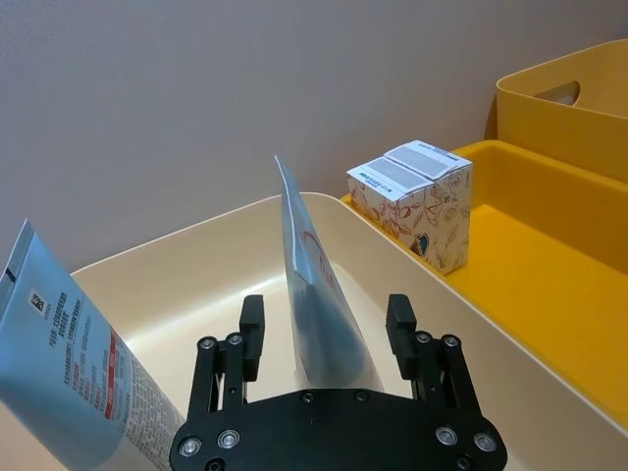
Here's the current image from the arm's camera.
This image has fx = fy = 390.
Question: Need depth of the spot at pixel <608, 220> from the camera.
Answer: 29.2 centimetres.

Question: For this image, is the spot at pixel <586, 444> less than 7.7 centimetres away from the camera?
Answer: No.

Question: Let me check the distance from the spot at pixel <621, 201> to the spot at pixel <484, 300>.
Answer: 12.0 centimetres.

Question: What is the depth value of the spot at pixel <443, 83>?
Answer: 35.4 centimetres.

